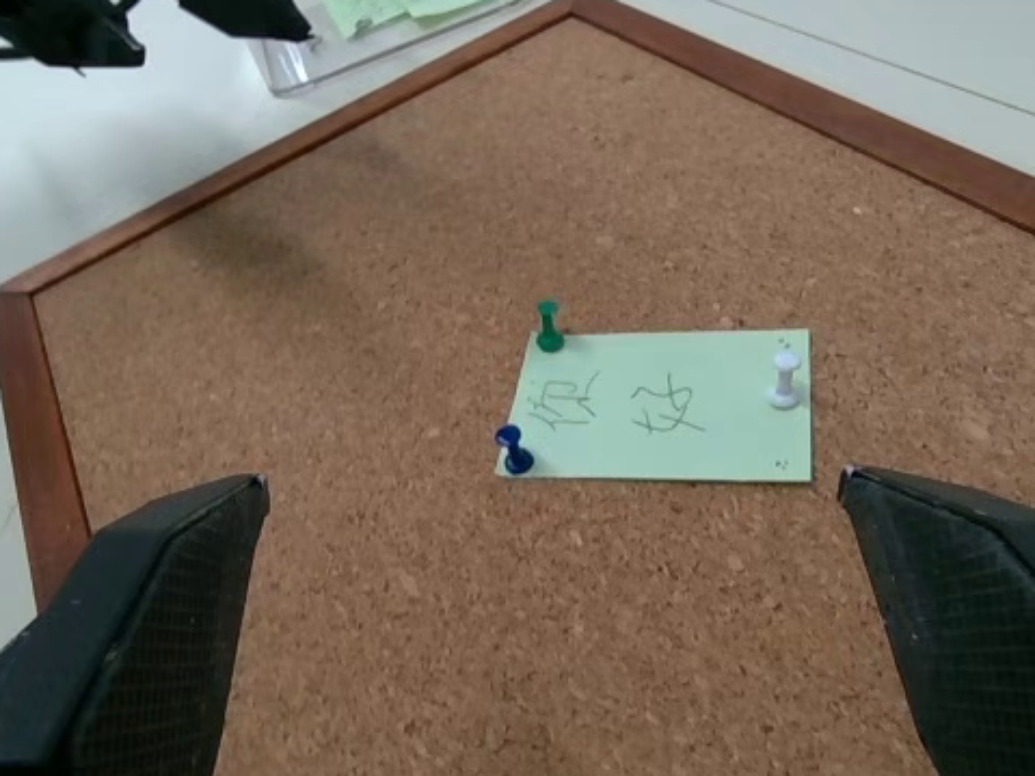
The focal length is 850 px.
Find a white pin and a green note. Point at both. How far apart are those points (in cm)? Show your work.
White pin: at (785, 375), depth ~ 20.5 cm
Green note: at (666, 405), depth ~ 21.9 cm
Gap in the image plane ~ 2.7 cm
Depth gap = 21.9 - 20.5 = 1.4 cm
Straight-line distance = sqrt(gap in the image plane**2 + depth gap**2) = sqrt(2.7**2 + 1.4**2) = 3.0 cm
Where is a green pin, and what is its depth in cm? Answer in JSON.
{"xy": [545, 320], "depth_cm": 23.8}
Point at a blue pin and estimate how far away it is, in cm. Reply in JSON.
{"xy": [515, 455], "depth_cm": 21.5}
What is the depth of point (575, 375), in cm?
23.4
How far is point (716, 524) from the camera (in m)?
0.193
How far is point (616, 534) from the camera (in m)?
0.198
